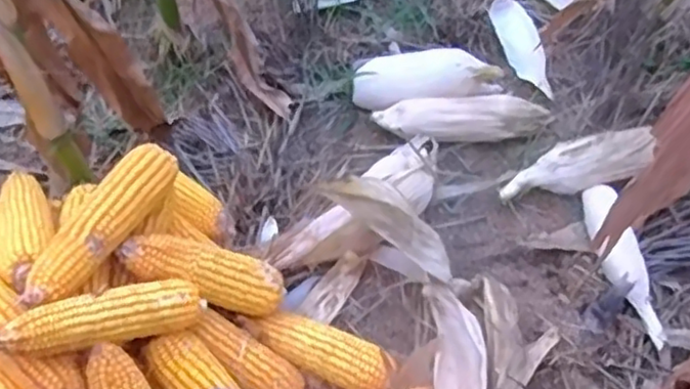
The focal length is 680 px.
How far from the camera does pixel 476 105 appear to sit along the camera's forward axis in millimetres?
1041

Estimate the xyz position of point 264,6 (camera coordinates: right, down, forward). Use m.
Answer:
(-0.142, -0.332, 1.205)

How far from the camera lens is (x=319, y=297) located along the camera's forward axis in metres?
0.89

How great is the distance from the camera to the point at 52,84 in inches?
32.05

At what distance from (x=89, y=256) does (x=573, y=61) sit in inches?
32.97

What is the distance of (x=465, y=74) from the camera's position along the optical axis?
1.04m

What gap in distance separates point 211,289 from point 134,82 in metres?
0.32

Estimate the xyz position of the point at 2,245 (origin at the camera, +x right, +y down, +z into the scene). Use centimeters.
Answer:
(-35.9, 5.3, 71.5)

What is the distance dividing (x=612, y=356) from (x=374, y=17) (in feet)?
2.28

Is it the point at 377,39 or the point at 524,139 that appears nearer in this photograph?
the point at 524,139

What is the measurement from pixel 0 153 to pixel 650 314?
0.93m

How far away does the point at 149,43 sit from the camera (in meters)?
1.21

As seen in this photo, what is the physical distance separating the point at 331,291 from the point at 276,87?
1.204 feet

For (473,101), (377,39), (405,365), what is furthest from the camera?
(377,39)

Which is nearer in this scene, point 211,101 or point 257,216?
point 257,216

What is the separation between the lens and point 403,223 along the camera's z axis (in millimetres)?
823

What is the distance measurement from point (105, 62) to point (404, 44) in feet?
1.78

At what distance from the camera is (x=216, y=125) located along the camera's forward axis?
1029mm

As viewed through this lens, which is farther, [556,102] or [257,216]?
[556,102]

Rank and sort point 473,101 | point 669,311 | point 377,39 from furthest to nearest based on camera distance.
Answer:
point 377,39
point 473,101
point 669,311

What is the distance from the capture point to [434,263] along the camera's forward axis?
82.7 centimetres

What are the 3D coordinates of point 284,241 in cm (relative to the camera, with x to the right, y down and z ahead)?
(-7.9, 6.1, 88.6)

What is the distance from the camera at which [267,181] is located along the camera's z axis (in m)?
0.94
